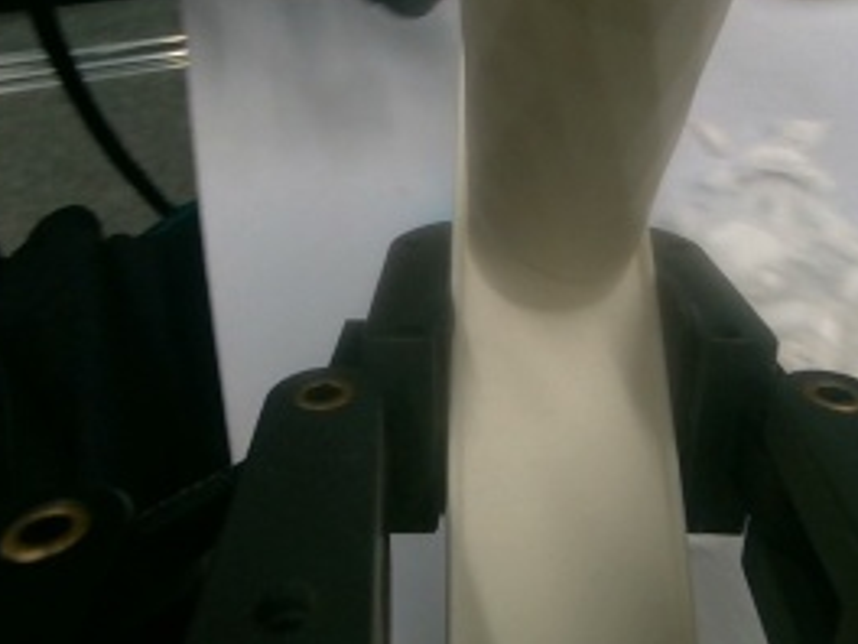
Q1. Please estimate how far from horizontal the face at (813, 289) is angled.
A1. 2 deg

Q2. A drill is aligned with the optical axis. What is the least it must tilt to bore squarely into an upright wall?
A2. 61 deg

